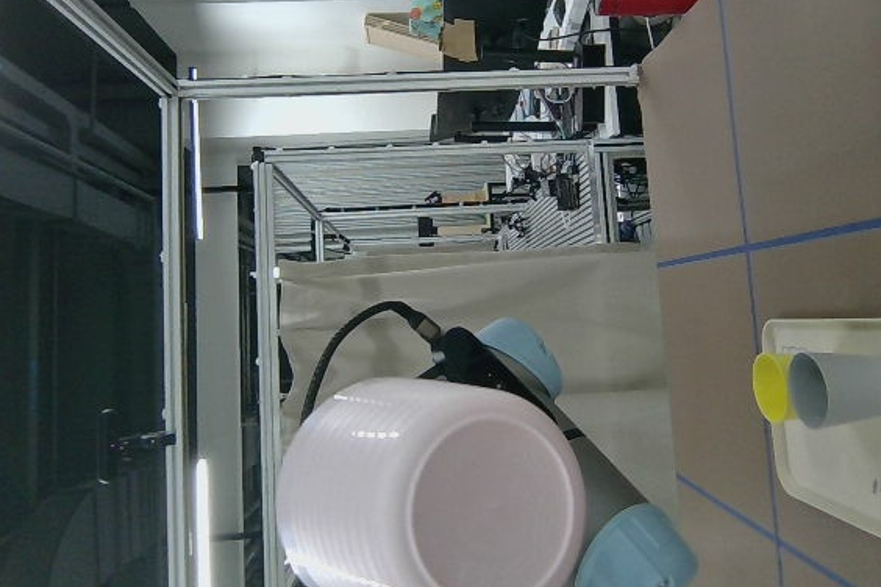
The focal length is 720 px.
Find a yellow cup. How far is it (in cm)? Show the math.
Pixel: (772, 391)
Edge pixels: (772, 353), (775, 421)
Span in pixels = √((775 − 772)² + (421 − 353)²) = 68 px
True span ≈ 7.5 cm
Distance = focal length × true span / span in pixels = 720 × 7.5 / 68 = 79.4 cm
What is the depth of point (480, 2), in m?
2.174
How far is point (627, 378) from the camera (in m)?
1.953
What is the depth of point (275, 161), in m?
2.069
